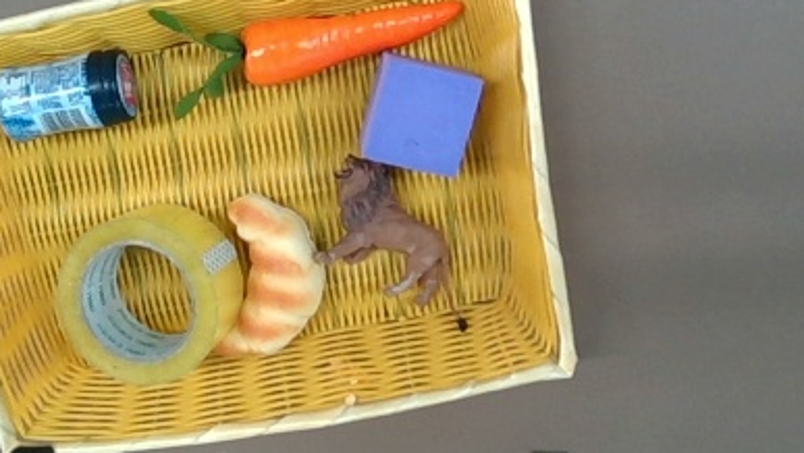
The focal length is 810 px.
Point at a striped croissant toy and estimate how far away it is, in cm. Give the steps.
Position in the image: (287, 279)
Edge pixels: (267, 353), (279, 206)
Span in the image = sqrt((279 - 267)**2 + (353 - 206)**2) = 147 px
Real span ~ 10.1 cm
Depth = focal length * real span / span in the image = 810 * 10.1 / 147 = 55.7 cm
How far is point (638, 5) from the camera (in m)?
0.526
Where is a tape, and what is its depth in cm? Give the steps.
Position in the image: (144, 356)
Edge pixels: (84, 356), (215, 226)
Span in the image = sqrt((215 - 84)**2 + (356 - 226)**2) = 185 px
Real span ~ 12.0 cm
Depth = focal length * real span / span in the image = 810 * 12.0 / 185 = 52.5 cm
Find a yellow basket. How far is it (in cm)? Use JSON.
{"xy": [9, 204], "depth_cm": 55.6}
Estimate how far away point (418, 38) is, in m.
0.514
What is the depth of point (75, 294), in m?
0.519
